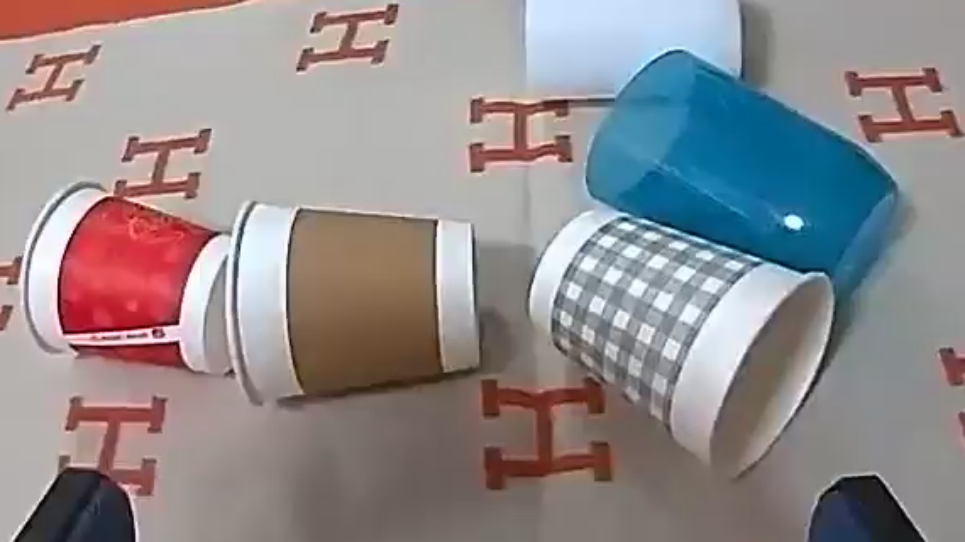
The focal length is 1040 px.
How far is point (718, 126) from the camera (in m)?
0.380
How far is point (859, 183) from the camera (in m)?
0.358
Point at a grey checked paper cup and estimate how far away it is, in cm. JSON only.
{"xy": [683, 339], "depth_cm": 32.2}
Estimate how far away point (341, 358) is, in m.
0.366
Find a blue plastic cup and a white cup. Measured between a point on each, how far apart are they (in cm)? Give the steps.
Blue plastic cup: pixel (738, 168), depth ≈ 37.0 cm
White cup: pixel (632, 24), depth ≈ 43.9 cm
Gap across the image ≈ 7.2 cm
Depth gap = 43.9 - 37.0 = 6.9 cm
Total distance = sqrt(gap across the image^2 + depth gap^2) = sqrt(7.2^2 + 6.9^2) = 10.0 cm
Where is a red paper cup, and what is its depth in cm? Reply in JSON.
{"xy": [122, 288], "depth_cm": 38.2}
